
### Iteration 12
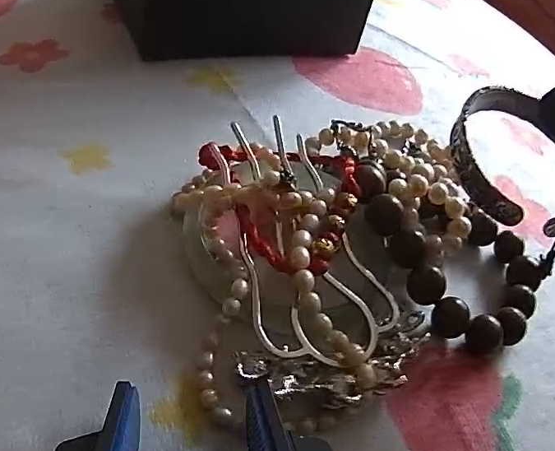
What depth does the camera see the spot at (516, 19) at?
Approx. 127.9 centimetres.
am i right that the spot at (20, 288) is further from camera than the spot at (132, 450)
Yes.
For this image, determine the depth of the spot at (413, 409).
Approx. 14.2 centimetres.
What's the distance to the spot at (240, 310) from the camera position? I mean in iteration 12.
Approx. 14.6 centimetres.
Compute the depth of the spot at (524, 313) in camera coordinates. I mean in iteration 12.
Approx. 17.0 centimetres.

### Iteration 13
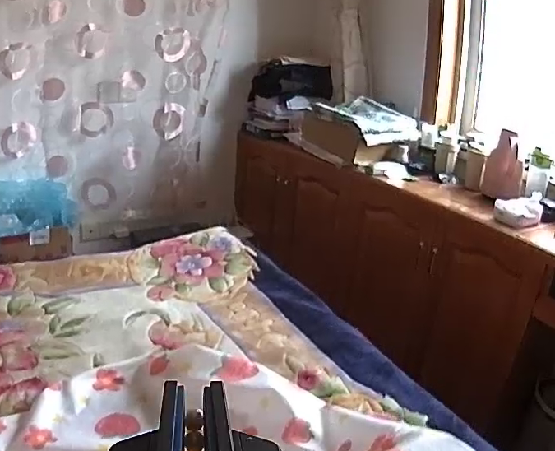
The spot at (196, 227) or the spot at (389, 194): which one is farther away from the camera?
The spot at (196, 227).
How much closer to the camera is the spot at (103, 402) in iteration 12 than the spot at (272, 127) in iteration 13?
210.1 centimetres.
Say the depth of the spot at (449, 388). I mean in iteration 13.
Approx. 152.1 centimetres.
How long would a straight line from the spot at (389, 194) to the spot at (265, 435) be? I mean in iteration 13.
Approx. 108.7 centimetres.
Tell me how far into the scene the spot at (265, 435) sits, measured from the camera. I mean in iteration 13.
Approx. 74.2 centimetres.
